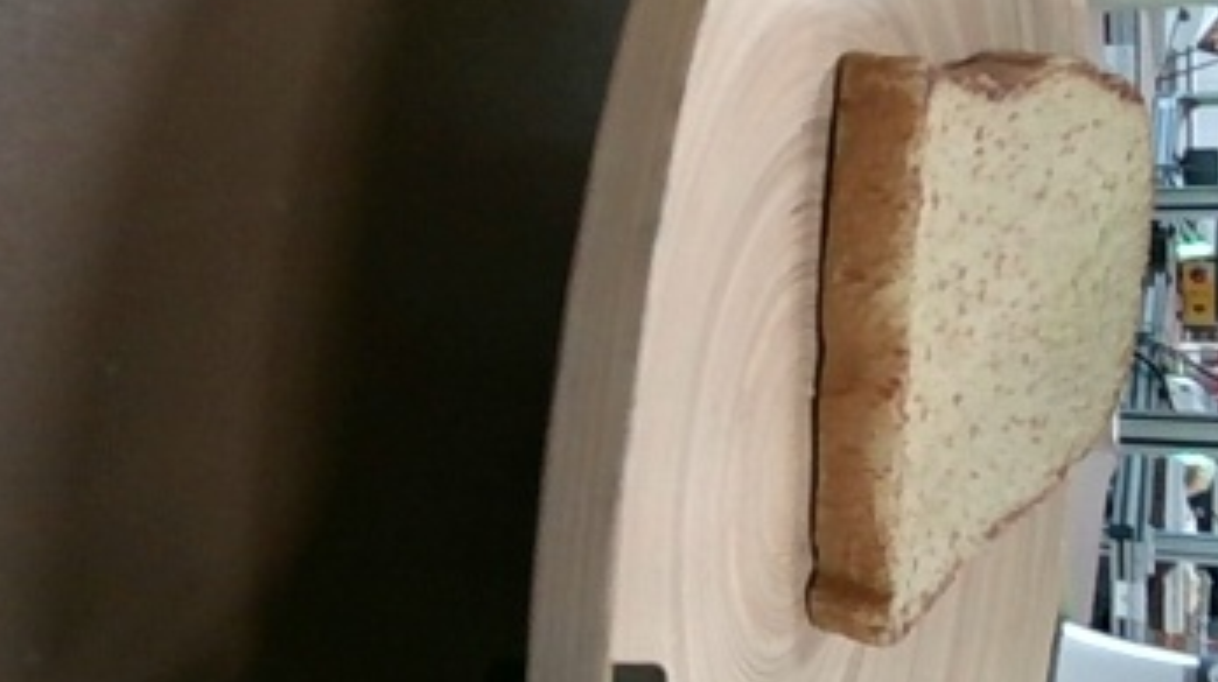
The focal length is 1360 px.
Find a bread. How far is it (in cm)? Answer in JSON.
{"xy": [988, 176], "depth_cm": 24.1}
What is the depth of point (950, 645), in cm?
30.0
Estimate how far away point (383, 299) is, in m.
0.172
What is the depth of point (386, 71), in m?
0.173
